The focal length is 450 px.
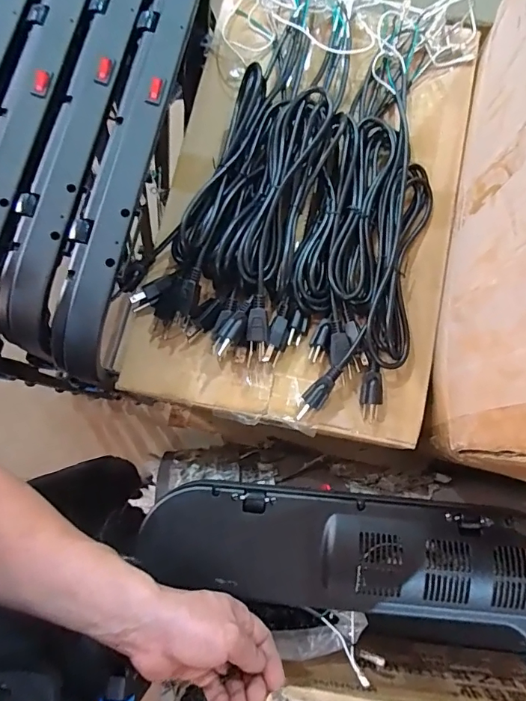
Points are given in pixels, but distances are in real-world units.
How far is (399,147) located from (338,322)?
230 mm

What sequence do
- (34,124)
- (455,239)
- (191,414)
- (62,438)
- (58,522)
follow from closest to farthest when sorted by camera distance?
(58,522)
(34,124)
(455,239)
(191,414)
(62,438)

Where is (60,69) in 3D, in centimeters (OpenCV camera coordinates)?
(-20.4, -28.3, 45.9)

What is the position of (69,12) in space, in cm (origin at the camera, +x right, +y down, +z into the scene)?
(-20.3, -35.5, 47.7)

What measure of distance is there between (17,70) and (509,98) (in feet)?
1.616

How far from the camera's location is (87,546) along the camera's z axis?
0.404 meters

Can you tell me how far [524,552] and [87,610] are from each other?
428mm

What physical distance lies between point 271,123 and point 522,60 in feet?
0.858

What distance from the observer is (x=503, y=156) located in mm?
420

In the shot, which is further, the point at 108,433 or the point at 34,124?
the point at 108,433

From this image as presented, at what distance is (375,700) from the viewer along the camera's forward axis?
0.499 meters

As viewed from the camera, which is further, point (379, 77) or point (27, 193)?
point (379, 77)

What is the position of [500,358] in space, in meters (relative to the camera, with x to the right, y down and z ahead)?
(0.194, 0.007, 0.359)

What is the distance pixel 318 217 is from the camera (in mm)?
525

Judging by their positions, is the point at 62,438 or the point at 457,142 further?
the point at 62,438

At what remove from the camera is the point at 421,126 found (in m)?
0.558

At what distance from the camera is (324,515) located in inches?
19.40

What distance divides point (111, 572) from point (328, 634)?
1.012ft

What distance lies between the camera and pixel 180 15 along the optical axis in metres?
0.456

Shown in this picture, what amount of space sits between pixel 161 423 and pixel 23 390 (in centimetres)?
42.9

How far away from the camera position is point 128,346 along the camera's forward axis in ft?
1.686

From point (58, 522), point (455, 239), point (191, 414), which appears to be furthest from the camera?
point (191, 414)

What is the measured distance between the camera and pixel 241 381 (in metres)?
0.502
